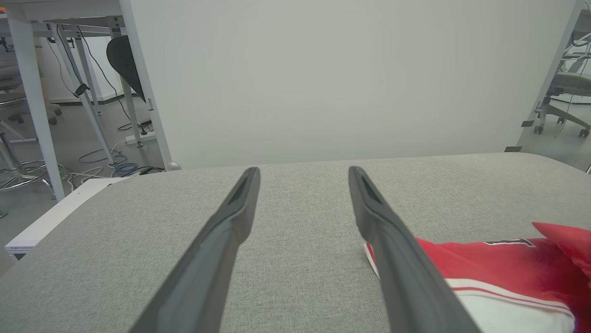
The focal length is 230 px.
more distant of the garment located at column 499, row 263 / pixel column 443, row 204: Pixel column 443, row 204.
